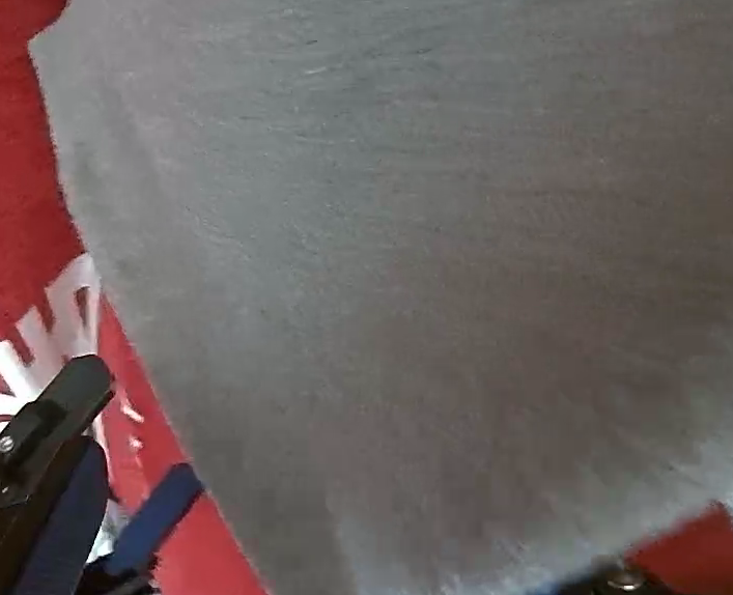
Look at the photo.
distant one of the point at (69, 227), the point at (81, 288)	The point at (81, 288)
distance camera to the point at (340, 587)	14.3 cm
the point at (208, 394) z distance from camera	16.4 cm
